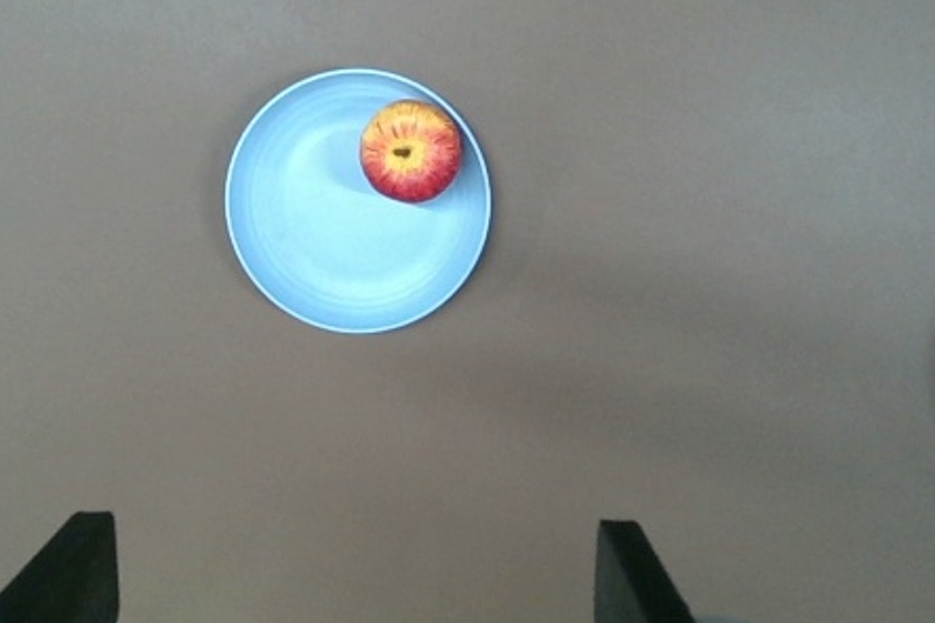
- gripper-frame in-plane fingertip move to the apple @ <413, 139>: Right 13 mm, up 109 mm
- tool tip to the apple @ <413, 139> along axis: 412 mm
